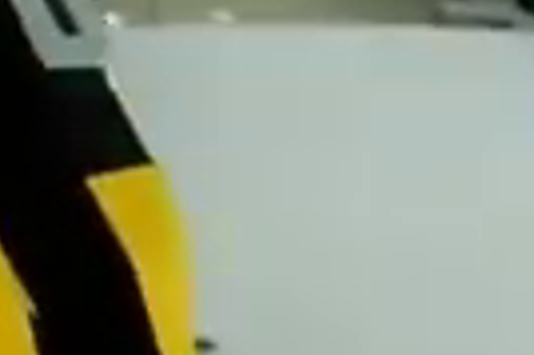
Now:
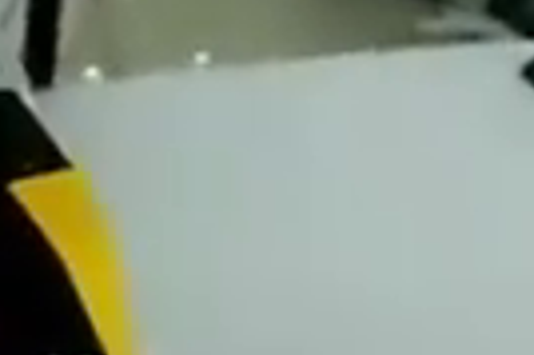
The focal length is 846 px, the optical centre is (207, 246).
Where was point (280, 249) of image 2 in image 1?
[313, 216]
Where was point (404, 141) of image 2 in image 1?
[440, 122]
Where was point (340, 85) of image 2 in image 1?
[380, 58]
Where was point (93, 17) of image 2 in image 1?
out of view
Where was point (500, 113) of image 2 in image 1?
out of view
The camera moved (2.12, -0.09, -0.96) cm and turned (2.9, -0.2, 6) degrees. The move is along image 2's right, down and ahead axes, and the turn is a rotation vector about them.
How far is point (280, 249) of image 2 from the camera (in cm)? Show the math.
In image 1: (313, 216)
Lens distortion: small
With the camera's turn undone = (313, 216) rotated by (-2.9, 0.2, -6) degrees = (314, 248)
Parallax in x = 314 - 280 = 34 px
Pixels from centre = 314 - 207 = 107 px
Depth = (focal length × move right - pixels from centre × move ahead) / parallax = (846 × 2.12 - 107 × (-0.96)) / 34 = (1793.52 - (-102.72)) / 34 = 1896.24 / 34 = 55.8 cm
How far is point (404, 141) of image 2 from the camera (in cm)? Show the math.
In image 1: (440, 122)
Lens distortion: too large to triangulate
Depth ≈ 72.1 cm
